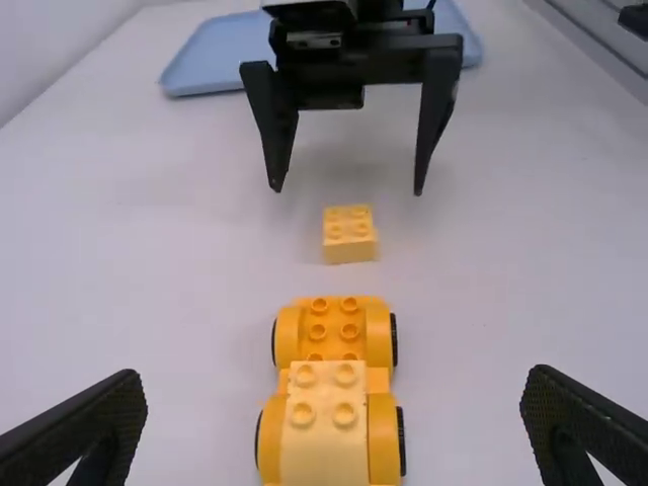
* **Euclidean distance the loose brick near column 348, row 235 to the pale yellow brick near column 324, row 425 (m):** 0.125
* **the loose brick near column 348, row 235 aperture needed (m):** 0.034
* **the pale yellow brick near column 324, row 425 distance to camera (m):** 0.149
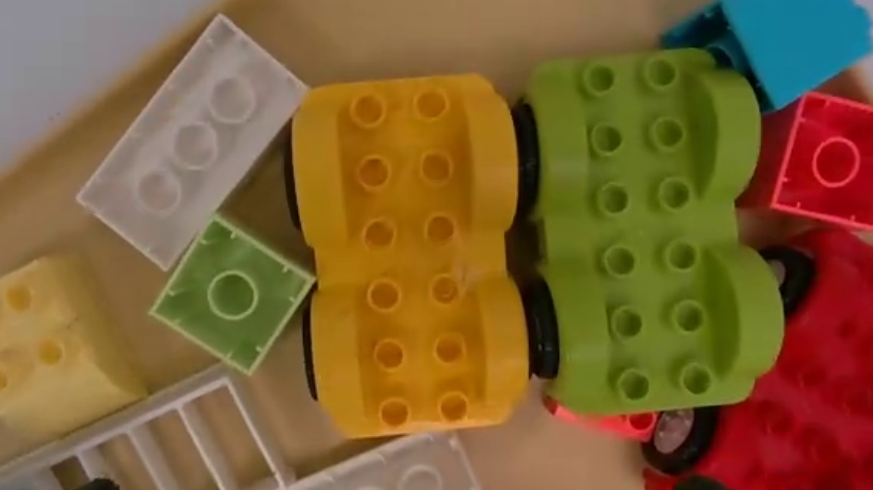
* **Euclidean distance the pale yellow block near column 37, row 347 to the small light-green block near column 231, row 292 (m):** 0.056
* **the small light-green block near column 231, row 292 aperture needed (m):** 0.033
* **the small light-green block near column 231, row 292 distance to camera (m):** 0.164
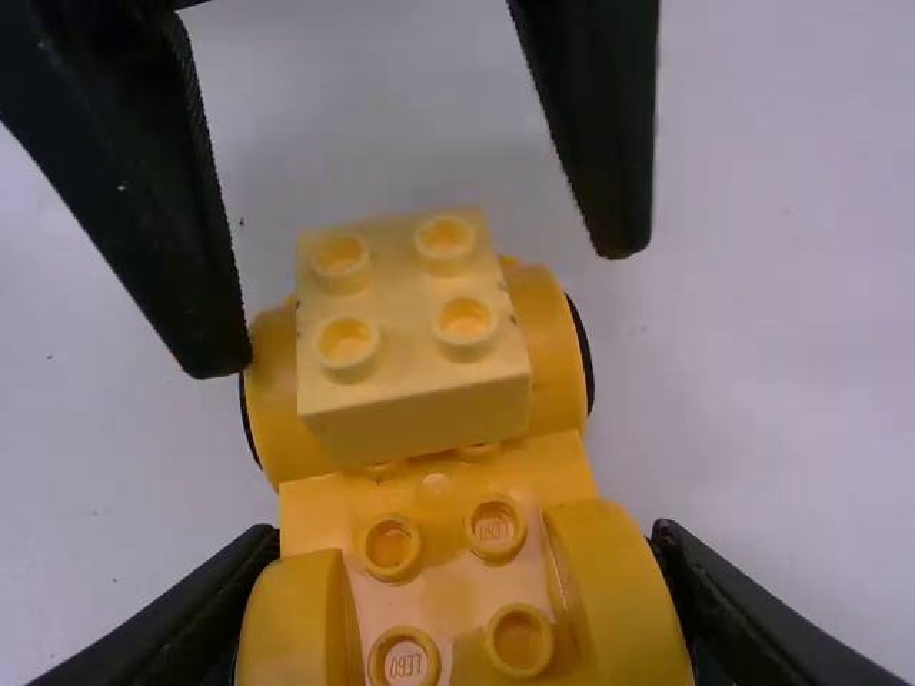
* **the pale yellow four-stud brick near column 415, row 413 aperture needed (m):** 0.032
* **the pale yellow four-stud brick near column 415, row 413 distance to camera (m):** 0.080
